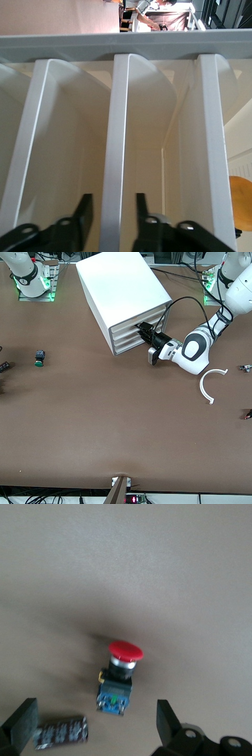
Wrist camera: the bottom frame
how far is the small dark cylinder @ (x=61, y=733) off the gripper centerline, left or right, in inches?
left: 2.0

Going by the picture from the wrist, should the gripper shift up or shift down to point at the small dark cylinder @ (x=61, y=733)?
down

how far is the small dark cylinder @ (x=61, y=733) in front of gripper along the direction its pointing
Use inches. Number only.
2.8

